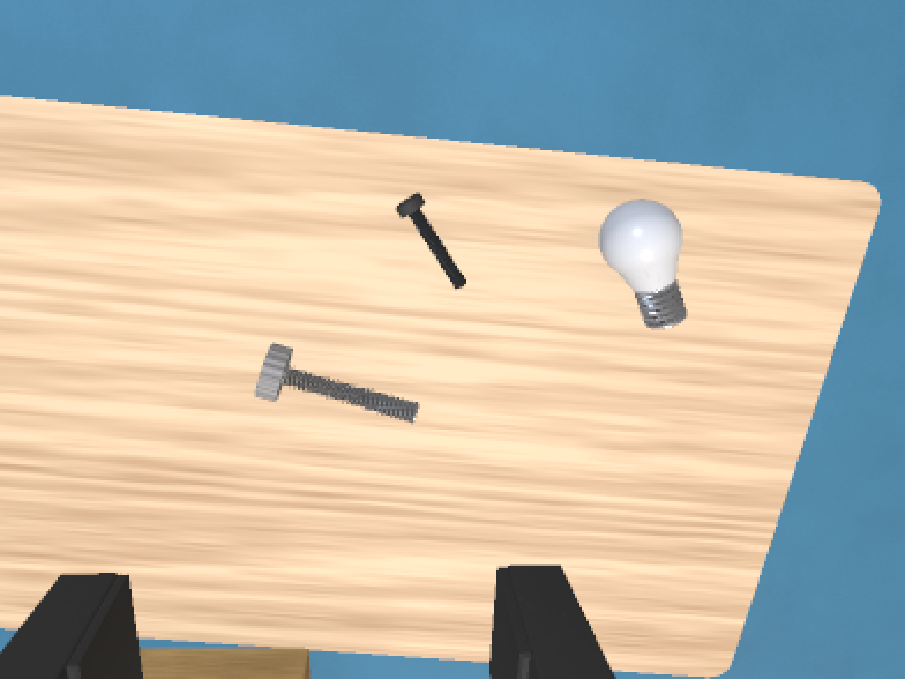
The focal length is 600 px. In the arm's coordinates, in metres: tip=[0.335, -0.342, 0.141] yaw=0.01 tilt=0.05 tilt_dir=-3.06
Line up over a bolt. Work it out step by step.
Bolt: at (282, 372)
Going straight down, the gripper lands at: (364, 361)
Error right in the picture ≈ -0.025 m
Error up in the picture ≈ 0.003 m
Picture right, in the arm's axes = (cos(yaw), sin(yaw)) = (cos(0.01), sin(0.01)) = (1.000, 0.010)
Picture up, in the arm's axes = (-sin(yaw), cos(yaw)) = (-0.010, 1.000)
Move = error right * picture right + error up * picture up = -0.025 * (1.000, 0.010) + 0.003 * (-0.010, 1.000) = (-0.025, 0.003) m
New position = tip + move = (0.335, -0.342) + (-0.025, 0.003) = (0.310, -0.339) m
Distance to move = sqrt((-0.025)^2 + 0.003^2) = 0.025 m
Lined up before the move (within 0.02 m)? 0.025 >= 0.02, so no
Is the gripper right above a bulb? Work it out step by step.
Bulb: at (647, 257)
Going straight down, the gripper lands at: (364, 361)
Error right in the picture ≈ 0.087 m
Error up in the picture ≈ 0.045 m
Picture right, in the arm's axes = (cos(yaw), sin(yaw)) = (cos(0.01), sin(0.01)) = (1.000, 0.010)
Picture up, in the arm's axes = (-sin(yaw), cos(yaw)) = (-0.010, 1.000)
Move = error right * picture right + error up * picture up = 0.087 * (1.000, 0.010) + 0.045 * (-0.010, 1.000) = (0.087, 0.046) m
New position = tip + move = (0.335, -0.342) + (0.087, 0.046) = (0.422, -0.296) m
Distance to move = sqrt(0.087^2 + 0.046^2) = 0.098 m
Lined up (within 0.02 m)? 0.098 >= 0.02, so no
